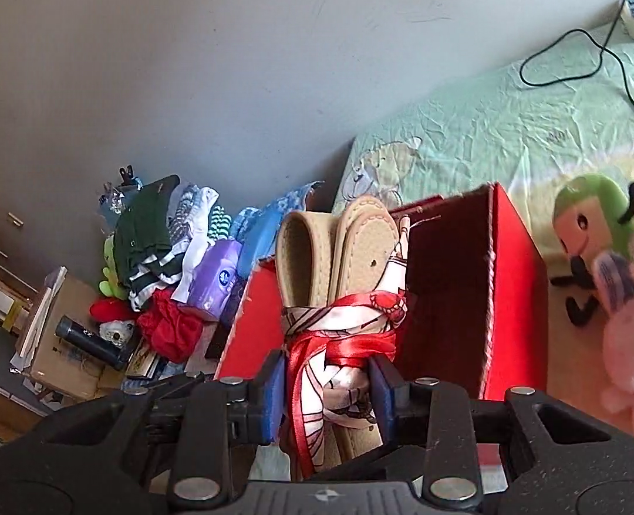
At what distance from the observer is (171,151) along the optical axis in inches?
39.19

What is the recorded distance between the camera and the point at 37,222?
150.9 cm

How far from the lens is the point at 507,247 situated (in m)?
0.30

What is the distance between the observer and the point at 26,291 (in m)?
2.19

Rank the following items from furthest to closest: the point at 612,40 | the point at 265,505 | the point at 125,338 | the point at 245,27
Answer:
the point at 125,338, the point at 245,27, the point at 612,40, the point at 265,505

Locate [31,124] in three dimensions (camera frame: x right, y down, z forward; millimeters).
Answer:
(-821, -380, 1023)

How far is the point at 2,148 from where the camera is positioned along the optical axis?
1154 mm

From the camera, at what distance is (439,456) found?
6.4 centimetres

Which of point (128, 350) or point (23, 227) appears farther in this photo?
point (23, 227)

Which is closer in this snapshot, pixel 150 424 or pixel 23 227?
pixel 150 424

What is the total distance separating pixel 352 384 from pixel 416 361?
0.970 feet

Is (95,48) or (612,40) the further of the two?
(95,48)

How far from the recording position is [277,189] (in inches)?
40.06

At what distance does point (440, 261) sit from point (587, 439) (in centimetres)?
35.4

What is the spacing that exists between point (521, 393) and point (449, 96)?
2.239 feet

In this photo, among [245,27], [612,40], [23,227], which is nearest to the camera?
[612,40]

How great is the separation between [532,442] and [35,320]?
1.50m

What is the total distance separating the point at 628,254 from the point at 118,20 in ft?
2.94

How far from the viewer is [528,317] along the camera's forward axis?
1.013 ft

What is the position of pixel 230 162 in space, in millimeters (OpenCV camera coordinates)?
(-199, -218, 984)

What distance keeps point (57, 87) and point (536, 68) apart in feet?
3.40

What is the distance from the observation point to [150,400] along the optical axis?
8.7 centimetres

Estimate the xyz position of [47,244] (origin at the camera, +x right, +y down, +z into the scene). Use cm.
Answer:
(-117.0, -5.3, 164.6)
